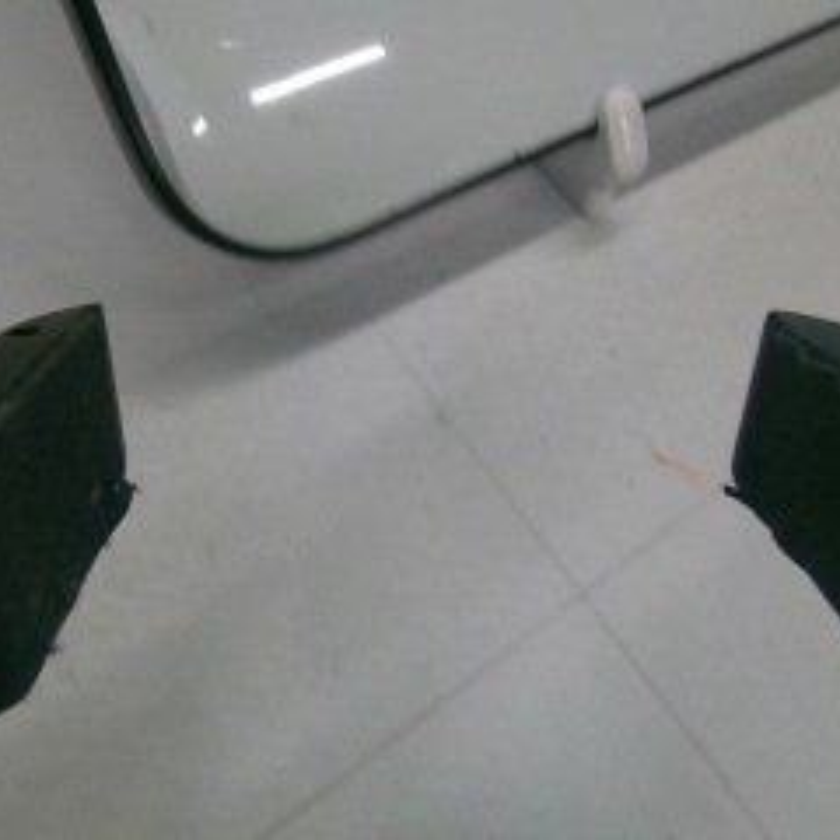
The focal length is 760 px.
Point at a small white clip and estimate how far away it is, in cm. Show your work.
Location: (600, 166)
Opposite edges: (566, 195), (642, 118)
Apparent size = √((642 − 566)² + (195 − 118)²) = 108 px
Real size ≈ 2.8 cm
Distance = focal length × real size / apparent size = 760 × 2.8 / 108 = 19.7 cm
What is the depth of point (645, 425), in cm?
18.4
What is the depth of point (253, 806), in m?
0.132
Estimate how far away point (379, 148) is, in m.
0.159
